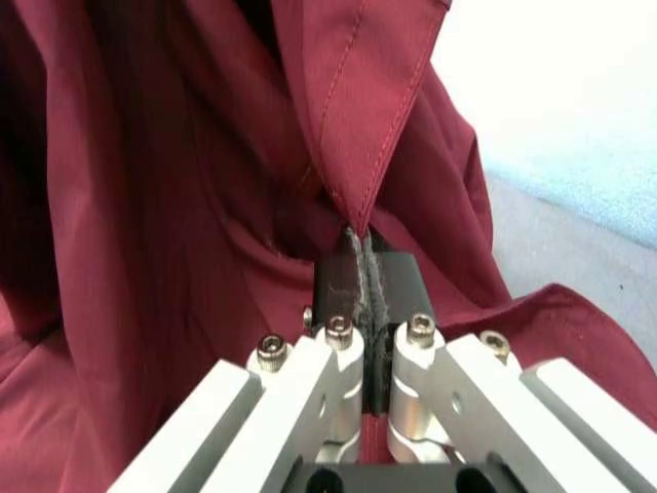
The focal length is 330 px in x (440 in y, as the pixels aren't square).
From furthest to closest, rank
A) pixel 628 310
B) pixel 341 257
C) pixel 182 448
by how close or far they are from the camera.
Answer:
1. pixel 628 310
2. pixel 341 257
3. pixel 182 448

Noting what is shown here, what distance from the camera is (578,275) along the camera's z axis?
0.336 m

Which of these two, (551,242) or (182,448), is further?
(551,242)

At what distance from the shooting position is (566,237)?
36.4 cm

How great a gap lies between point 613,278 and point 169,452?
16.34 inches

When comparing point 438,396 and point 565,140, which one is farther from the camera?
point 565,140

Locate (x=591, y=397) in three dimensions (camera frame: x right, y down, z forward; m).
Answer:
(0.054, 0.023, 0.067)

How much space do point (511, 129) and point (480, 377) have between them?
404 millimetres

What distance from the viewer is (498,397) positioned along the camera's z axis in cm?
6.7

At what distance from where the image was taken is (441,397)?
0.083 metres

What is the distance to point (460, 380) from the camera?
7.5 centimetres

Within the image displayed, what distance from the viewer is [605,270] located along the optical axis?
338mm

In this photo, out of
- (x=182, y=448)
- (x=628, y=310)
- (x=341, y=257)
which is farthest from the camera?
(x=628, y=310)

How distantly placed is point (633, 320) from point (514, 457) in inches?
13.69

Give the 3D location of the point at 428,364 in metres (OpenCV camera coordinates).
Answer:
(0.027, 0.023, 0.088)

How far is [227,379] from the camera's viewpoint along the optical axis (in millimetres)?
77

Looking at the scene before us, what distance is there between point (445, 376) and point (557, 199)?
0.413 metres

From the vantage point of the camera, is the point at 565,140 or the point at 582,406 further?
the point at 565,140

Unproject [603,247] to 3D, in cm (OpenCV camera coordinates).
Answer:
(29.6, -0.1, 35.3)

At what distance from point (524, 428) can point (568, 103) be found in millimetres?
396

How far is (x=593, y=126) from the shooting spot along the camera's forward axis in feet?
1.148

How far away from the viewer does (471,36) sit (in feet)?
1.279

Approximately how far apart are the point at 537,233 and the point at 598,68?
13.3 centimetres
